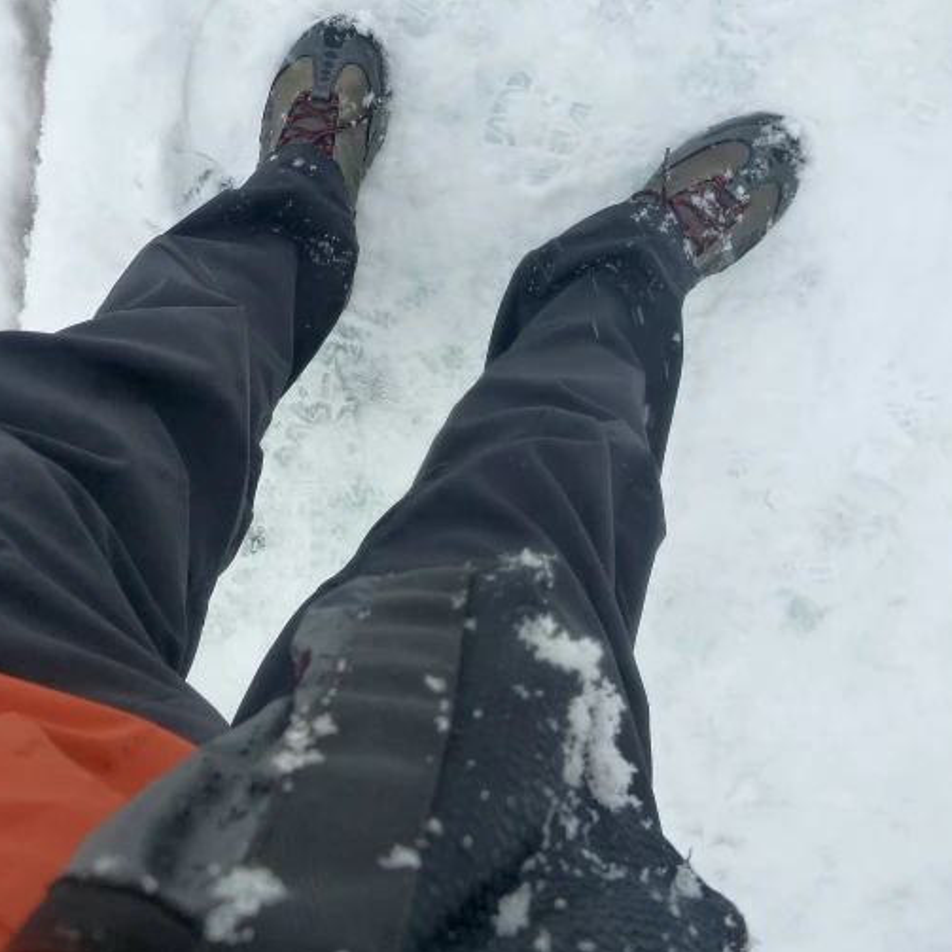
From this vantage point, how far off is the hiking boot @ (332, 99) in inches? Return JSON.
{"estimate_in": 44.8}
The point at (544, 193) and the hiking boot @ (332, 99): distance in inches? Return JSON.
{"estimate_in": 9.2}
camera to the point at (544, 193) distance pls
(in inches) Return JSON.
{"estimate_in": 46.1}
Camera-to-point at (224, 148) range in inches? Return JSON.
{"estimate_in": 49.5}
Estimate the distance from the camera to the point at (807, 118). (in inches) Return JSON.
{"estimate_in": 44.6}
Find the distance between the point at (154, 53) and the camera. (in inches) Return JSON.
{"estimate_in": 48.0}
Let me check the distance from the point at (154, 53) to the point at (224, 148). (in inches) Return JSON.
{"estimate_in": 4.7}
